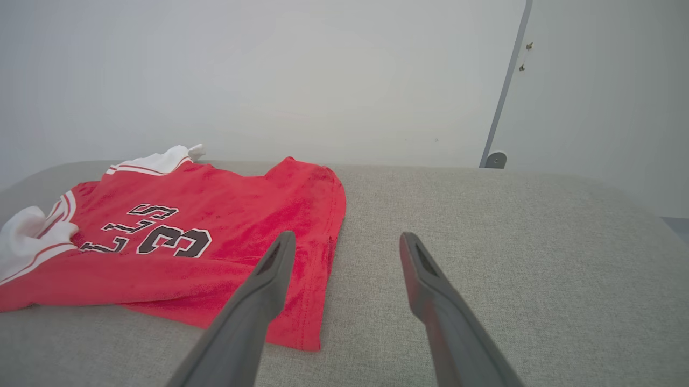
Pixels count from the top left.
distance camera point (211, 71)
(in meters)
The estimated depth of point (211, 71) from the camera is 0.549 meters.
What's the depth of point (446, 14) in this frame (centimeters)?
The depth of point (446, 14) is 43.8 centimeters.
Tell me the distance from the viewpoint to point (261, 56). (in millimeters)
Point (261, 56) is at a depth of 518 millimeters.
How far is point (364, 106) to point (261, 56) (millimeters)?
The Euclidean distance from point (364, 106) to point (261, 56) measures 227 millimeters.
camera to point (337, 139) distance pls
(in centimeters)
The z-distance from the camera to point (337, 139) is 60.6 centimeters.
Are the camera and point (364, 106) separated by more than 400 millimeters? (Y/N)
Y
